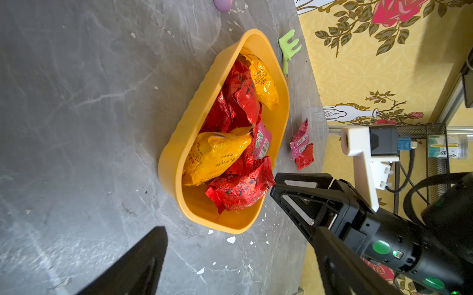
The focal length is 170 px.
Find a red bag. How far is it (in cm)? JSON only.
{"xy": [234, 192], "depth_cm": 22.0}
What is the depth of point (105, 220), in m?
0.160
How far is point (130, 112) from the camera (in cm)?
17.1
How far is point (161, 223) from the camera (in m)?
0.204
